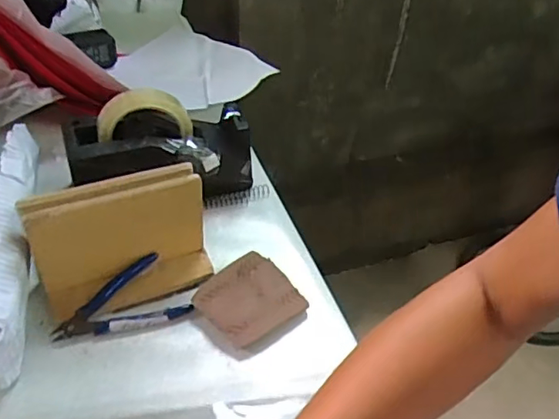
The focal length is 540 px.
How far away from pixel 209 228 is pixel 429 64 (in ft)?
3.509

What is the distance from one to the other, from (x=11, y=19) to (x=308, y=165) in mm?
876

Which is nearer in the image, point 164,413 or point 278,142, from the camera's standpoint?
point 164,413

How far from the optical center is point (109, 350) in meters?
0.512

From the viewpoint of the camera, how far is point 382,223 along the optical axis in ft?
5.538

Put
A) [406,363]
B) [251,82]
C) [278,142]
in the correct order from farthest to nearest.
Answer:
[278,142] > [251,82] > [406,363]

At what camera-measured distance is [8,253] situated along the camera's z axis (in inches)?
19.24

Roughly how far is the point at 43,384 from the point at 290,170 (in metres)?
0.990

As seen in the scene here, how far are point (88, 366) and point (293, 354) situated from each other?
18.9 cm

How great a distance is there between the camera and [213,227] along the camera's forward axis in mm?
632

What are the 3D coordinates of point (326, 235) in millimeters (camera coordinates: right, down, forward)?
(138, 76, 1584)

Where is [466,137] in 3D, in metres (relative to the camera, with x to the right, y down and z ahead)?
(0.614, -0.237, 1.757)

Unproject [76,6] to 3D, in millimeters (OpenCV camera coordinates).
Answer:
(-290, -292, 791)

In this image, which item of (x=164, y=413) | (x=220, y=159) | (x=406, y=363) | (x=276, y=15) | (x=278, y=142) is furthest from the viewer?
(x=278, y=142)

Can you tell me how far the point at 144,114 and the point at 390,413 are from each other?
16.77 inches

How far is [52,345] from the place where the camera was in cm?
50.9

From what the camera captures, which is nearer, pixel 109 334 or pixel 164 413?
pixel 164 413

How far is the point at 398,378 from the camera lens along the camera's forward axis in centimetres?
29.0

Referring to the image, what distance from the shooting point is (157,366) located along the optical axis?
1.657 feet

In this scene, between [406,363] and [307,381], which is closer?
[406,363]

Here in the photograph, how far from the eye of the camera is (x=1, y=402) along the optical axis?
47.1 cm

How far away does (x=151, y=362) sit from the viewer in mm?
508

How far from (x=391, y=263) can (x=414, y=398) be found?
1498 millimetres
